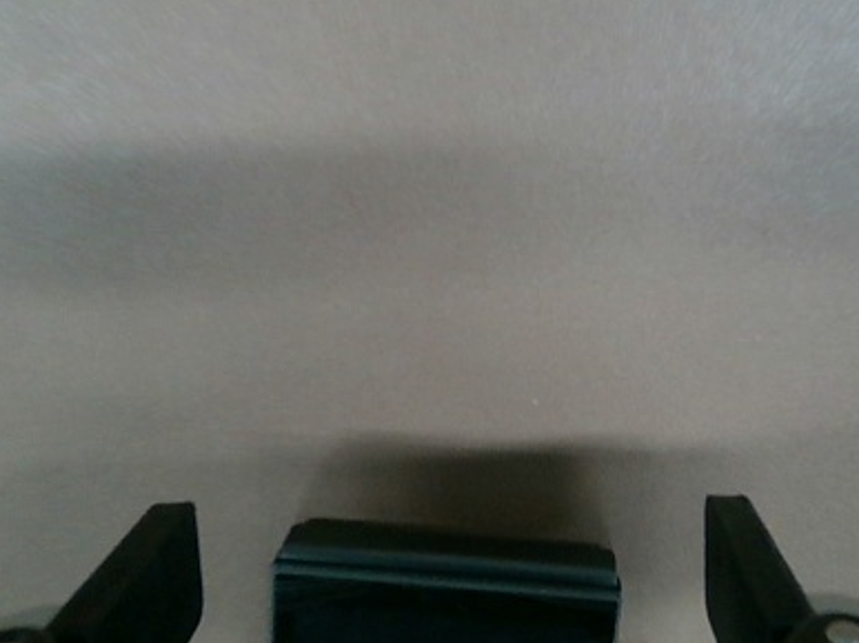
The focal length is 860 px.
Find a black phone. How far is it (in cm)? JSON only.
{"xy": [442, 630], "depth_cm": 17.2}
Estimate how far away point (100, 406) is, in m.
0.185
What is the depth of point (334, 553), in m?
0.174
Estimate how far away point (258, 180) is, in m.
0.180
